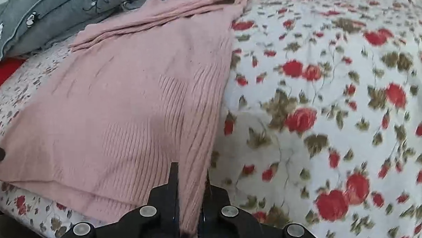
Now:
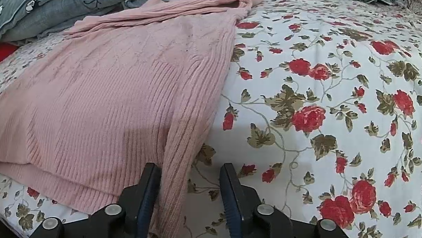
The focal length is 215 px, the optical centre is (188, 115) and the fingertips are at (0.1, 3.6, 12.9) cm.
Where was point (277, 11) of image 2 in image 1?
[272, 4]
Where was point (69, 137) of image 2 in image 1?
[89, 153]
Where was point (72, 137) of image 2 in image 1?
[92, 152]
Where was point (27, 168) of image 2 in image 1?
[52, 184]
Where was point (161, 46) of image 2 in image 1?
[164, 55]
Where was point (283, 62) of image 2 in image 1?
[276, 65]
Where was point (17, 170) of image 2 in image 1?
[43, 187]
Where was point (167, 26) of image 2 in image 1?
[168, 31]
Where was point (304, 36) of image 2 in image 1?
[297, 33]
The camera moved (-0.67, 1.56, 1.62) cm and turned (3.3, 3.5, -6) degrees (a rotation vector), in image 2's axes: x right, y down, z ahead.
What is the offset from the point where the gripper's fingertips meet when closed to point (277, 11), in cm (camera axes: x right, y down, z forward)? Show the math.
In image 1: (272, 4)
Lens distortion: large, but it mostly cancels out here
With the camera's turn undone = (272, 4) rotated by (-3.3, -3.5, 6) degrees = (265, 30)
Disparity in y = 30 − 11 = 19 px
Pixels from centre = 30 − 115 = -85 px
Depth = (focal length × move down − pixels from centre × move ahead) / disparity = (215 × 1.56 − (-85) × 1.62) / 19 = (335.4 − (-137.7)) / 19 = 473.1 / 19 = 24.9 cm
Right of the camera ≈ 12.1 cm
Down from the camera ≈ -14.1 cm
Offset = (right, down, depth) − fingertips = (12.1, -14.1, 24.9) − (0.1, 3.6, 12.9) = (12.0, -17.7, 12.0) cm
Between the fingers? no
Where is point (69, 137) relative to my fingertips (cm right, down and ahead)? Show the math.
In image 1: (89, 153)
Lens distortion: large, but it mostly cancels out here
With the camera's turn undone = (89, 153) rotated by (-3.3, -3.5, 6) degrees = (67, 156)
Disparity in y = 156 − 137 = 19 px
Pixels from centre = 156 − 115 = 41 px
Depth = (focal length × move down − pixels from centre × move ahead) / disparity = (215 × 1.56 − 41 × 1.62) / 19 = (335.4 − 66.42) / 19 = 268.98 / 19 = 14.2 cm
Right of the camera ≈ -8.9 cm
Down from the camera ≈ 1.7 cm
Offset = (right, down, depth) − fingertips = (-8.9, 1.7, 14.2) − (0.1, 3.6, 12.9) = (-9.0, -1.9, 1.3) cm
Between the fingers? no
